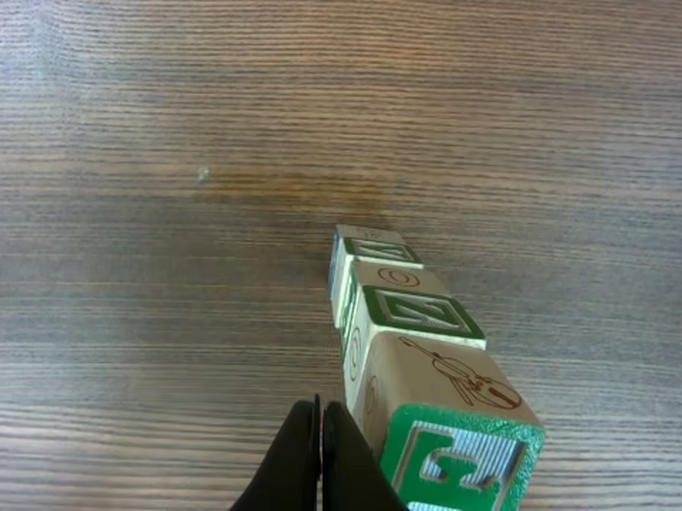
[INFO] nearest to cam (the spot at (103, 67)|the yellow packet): can't see any yellow packet
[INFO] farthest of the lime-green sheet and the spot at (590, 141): no lime-green sheet in view
